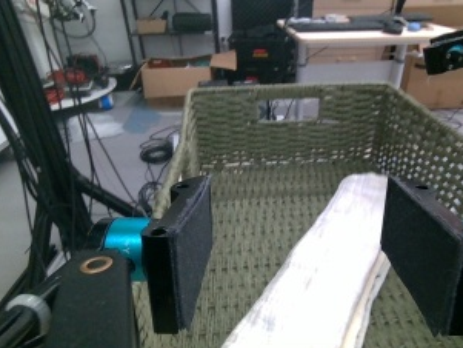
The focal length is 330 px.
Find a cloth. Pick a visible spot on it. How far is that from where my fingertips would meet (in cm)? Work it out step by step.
Where the fingertips would meet: pixel (296, 203), depth ≈ 11.2 cm
Cloth: pixel (299, 331), depth ≈ 23.4 cm
Forward = object depth - fingertip depth = 23.4 - 11.2 = 12.2 cm
Right of the fingertips ≈ 1.3 cm
Down from the fingertips ≈ 9.8 cm
Total distance = √(forward² + right² + down²) = √(12.2² + 1.3² + 9.8²) = 15.7 cm
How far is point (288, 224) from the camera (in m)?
0.369
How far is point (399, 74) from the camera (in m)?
1.915
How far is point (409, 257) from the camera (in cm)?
8.9
